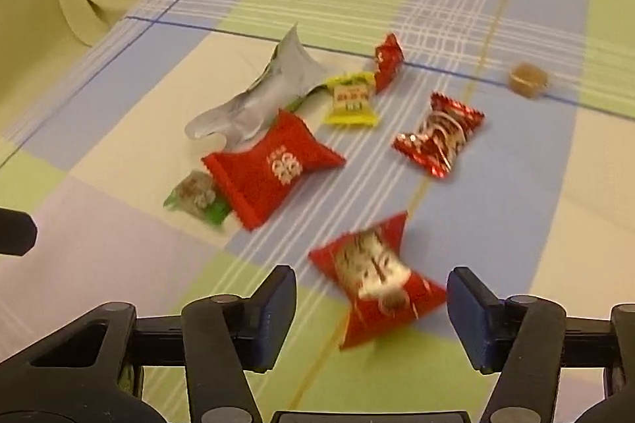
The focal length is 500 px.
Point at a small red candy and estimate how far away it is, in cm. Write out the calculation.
Position in the image: (256, 177)
Opposite edges: (225, 195), (315, 137)
Size in the image = √((315 − 225)² + (195 − 137)²) = 107 px
True size ≈ 5.8 cm
Distance from the camera = focal length × true size ÷ size in the image = 500 × 5.8 ÷ 107 = 27.1 cm
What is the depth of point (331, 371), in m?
0.20
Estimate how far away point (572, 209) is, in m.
0.24
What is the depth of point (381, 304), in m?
0.19
